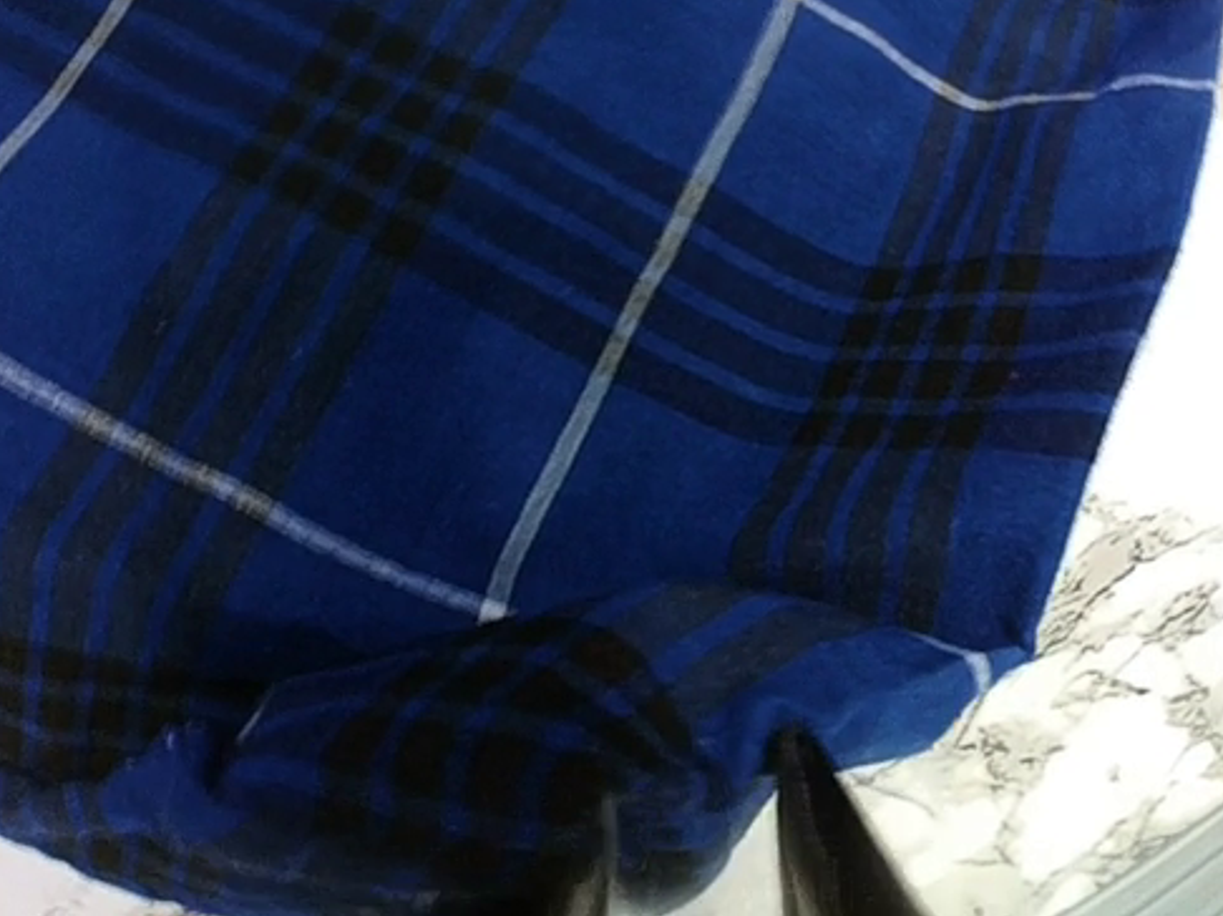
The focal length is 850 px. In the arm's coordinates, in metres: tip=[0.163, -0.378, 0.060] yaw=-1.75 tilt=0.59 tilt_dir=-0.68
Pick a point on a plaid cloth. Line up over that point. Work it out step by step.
Plaid cloth: at (529, 207)
Going straight down, the gripper lands at: (684, 763)
Offset right in the image ≈ -0.013 m
Offset up in the image ≈ 0.077 m
Image right, in the arm's axes = (cos(yaw), sin(yaw)) = (cos(-1.75), sin(-1.75)) = (-0.178, -0.984)
Image up, in the arm's axes = (-sin(yaw), cos(yaw)) = (0.984, -0.178)
Move = offset right × image right + offset up × image up = -0.013 × (-0.178, -0.984) + 0.077 × (0.984, -0.178) = (0.078, -0.001) m
Target = tip + move = (0.163, -0.378) + (0.078, -0.001) = (0.241, -0.379) m
Distance to move = √(0.078² + (-0.001)²) = 0.078 m
Lined up to begin with (within 0.02 m)? 0.078 ≥ 0.02, so no
